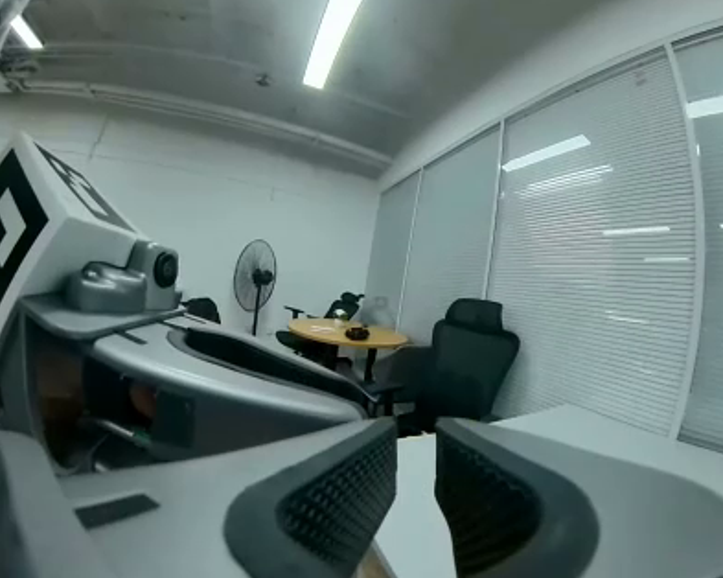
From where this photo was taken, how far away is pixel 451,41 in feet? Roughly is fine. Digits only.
6
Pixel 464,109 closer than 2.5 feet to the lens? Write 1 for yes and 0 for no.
0
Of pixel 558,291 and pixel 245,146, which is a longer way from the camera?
pixel 245,146
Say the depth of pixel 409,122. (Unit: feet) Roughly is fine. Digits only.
9
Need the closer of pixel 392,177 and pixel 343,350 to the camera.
pixel 392,177
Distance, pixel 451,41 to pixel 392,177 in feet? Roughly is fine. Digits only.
5
